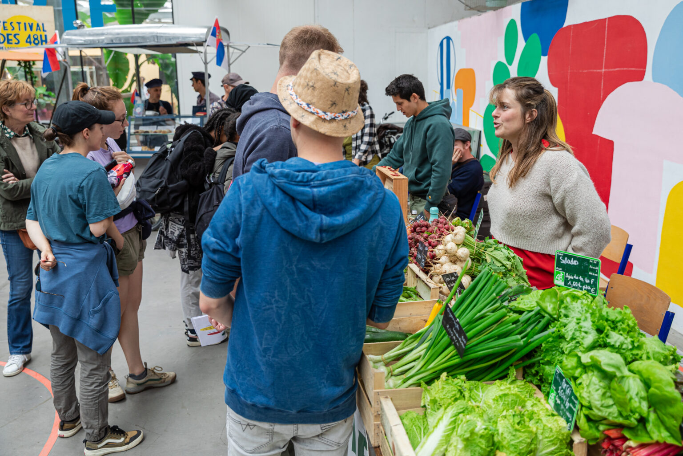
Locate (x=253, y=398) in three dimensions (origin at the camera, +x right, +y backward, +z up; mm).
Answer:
(-263, -1484, -510)

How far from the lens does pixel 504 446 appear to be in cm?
141

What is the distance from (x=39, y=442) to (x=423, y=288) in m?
2.50

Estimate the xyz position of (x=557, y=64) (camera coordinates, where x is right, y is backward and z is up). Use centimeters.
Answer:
(241, -555, 182)

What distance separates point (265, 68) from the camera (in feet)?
38.1

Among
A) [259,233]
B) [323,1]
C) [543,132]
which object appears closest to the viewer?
[259,233]

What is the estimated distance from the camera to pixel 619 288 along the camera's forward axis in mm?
2502

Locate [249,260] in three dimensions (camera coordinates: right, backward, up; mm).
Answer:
(-251, -1351, -88)

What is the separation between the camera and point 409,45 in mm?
11352

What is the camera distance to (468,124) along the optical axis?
8.73m

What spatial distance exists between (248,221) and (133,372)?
8.73ft

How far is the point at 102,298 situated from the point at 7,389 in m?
1.65

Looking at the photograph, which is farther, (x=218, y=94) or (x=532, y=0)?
(x=218, y=94)

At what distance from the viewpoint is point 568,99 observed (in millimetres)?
5324

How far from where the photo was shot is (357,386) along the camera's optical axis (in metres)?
1.73

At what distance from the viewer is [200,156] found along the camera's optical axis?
3613 mm

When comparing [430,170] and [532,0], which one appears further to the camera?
[532,0]

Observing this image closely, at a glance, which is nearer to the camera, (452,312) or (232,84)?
(452,312)

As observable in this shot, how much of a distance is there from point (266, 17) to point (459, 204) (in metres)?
8.54

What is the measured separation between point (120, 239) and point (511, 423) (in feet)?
7.54

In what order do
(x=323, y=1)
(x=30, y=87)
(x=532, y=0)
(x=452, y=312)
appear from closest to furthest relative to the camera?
(x=452, y=312)
(x=30, y=87)
(x=532, y=0)
(x=323, y=1)

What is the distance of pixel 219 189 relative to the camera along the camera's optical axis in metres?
3.40

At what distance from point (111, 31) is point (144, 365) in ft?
18.6
